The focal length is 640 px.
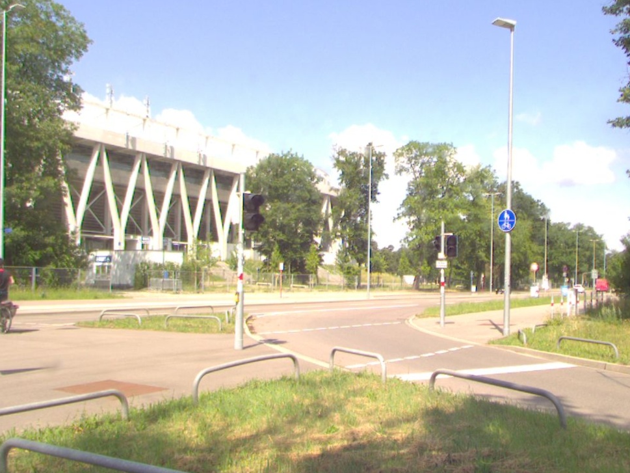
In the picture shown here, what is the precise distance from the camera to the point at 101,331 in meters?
17.3

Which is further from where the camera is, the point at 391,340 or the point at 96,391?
the point at 391,340

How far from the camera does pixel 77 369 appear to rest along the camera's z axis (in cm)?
1014

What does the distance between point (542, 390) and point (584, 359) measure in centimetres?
384

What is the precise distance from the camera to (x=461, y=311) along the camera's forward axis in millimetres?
30299

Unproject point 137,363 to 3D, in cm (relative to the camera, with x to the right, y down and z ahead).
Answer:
(-296, 207, 1098)

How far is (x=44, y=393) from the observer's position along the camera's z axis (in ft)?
26.9

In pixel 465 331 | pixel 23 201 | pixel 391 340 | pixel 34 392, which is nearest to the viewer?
pixel 34 392

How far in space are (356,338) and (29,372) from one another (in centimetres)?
865

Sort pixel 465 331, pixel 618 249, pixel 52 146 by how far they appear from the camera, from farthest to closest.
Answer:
pixel 52 146 > pixel 618 249 > pixel 465 331

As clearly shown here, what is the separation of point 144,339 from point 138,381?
19.4 ft

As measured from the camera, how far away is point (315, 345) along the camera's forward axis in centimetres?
1446

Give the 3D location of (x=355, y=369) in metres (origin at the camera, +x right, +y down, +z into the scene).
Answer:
(0.68, 2.09, 10.29)

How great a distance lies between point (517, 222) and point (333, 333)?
5.95 metres

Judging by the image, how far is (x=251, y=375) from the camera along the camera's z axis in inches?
379

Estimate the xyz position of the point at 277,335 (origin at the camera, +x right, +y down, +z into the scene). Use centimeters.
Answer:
(-95, 256, 1711)

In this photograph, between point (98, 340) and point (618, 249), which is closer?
point (98, 340)

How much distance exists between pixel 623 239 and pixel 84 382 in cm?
3321

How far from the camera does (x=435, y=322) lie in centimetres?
2423

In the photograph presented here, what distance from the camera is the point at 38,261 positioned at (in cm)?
4955

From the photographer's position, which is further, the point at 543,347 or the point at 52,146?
the point at 52,146

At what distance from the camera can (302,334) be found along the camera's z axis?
18.0m

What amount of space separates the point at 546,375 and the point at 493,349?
12.7 feet
